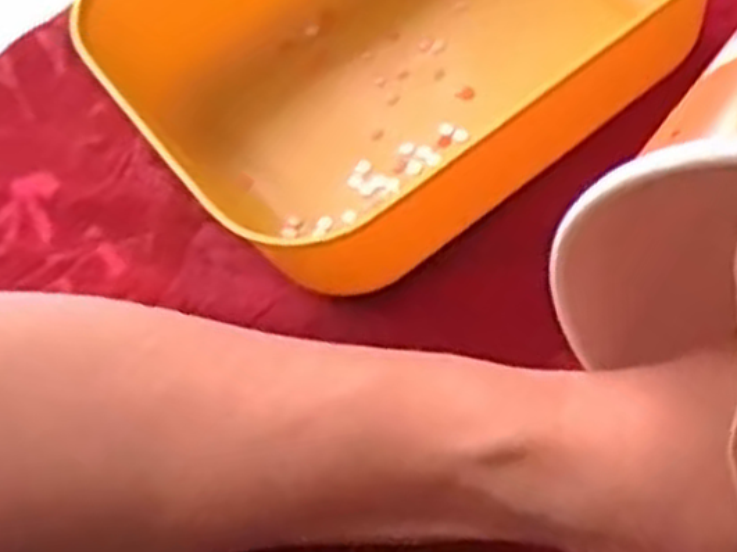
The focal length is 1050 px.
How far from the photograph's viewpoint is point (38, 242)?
40.1cm

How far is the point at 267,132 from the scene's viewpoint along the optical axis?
1.309ft

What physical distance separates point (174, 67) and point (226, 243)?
0.231 feet

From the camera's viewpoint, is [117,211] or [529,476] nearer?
[529,476]

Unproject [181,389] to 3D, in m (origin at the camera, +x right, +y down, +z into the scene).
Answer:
(-0.045, 0.029, 0.283)

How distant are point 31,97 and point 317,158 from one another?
0.116 m

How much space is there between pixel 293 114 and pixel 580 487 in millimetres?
212

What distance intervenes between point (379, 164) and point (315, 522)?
0.491 ft

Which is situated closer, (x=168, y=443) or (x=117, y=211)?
(x=168, y=443)

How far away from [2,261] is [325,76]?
0.425ft

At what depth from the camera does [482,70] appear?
0.390 metres

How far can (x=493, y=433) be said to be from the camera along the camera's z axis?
24.3 centimetres

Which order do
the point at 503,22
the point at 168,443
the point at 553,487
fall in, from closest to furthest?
the point at 553,487
the point at 168,443
the point at 503,22

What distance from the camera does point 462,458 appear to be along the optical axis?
24.7 cm

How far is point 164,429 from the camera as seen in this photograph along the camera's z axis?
280mm

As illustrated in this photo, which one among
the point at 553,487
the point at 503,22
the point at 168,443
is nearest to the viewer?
the point at 553,487

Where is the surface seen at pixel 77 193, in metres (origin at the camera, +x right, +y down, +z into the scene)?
(-0.100, -0.029, 0.409)

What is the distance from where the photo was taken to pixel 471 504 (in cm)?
25.3

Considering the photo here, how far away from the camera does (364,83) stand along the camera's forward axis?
0.401m

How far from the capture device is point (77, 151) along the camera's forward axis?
0.418 meters

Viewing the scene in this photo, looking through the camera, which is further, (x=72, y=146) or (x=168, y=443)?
(x=72, y=146)

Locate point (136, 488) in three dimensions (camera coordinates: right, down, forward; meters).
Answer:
(-0.055, 0.053, 0.279)

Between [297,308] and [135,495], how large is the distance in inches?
3.91
